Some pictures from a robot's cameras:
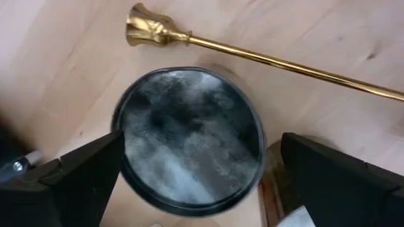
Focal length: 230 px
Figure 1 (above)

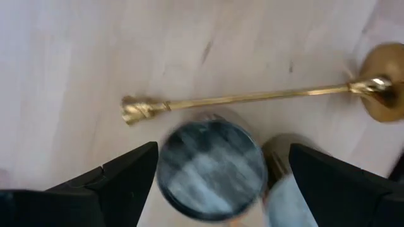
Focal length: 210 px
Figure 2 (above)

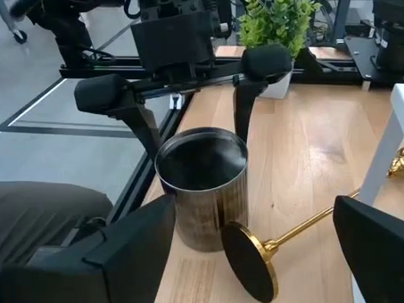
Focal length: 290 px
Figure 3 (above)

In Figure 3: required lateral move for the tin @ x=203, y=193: left
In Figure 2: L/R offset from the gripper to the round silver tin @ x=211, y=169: left: 0.5 cm
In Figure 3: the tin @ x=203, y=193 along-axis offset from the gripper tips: 8.9 cm
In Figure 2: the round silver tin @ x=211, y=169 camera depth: 14.6 cm
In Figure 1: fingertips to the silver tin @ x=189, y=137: 1.2 cm
